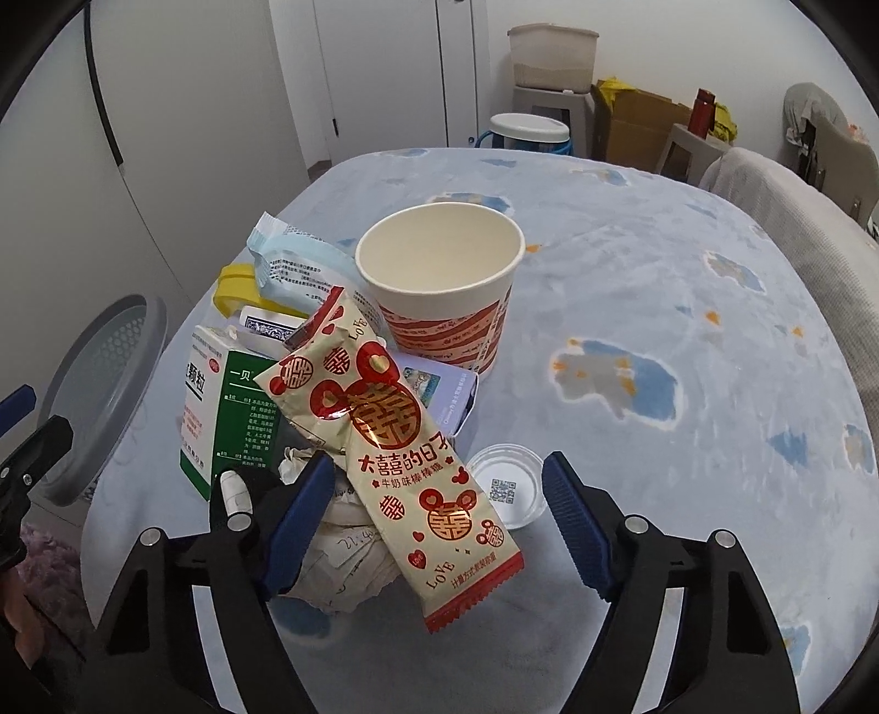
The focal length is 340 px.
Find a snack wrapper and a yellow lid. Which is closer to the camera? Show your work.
Snack wrapper: pixel (340, 388), depth ≈ 11.4 cm
Yellow lid: pixel (236, 291), depth ≈ 15.9 cm
Depths: 11.4 < 15.9
Closer: snack wrapper
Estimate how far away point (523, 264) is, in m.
0.247
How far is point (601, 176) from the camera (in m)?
0.363
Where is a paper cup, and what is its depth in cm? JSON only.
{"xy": [438, 266], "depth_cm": 15.5}
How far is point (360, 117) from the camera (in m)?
1.397
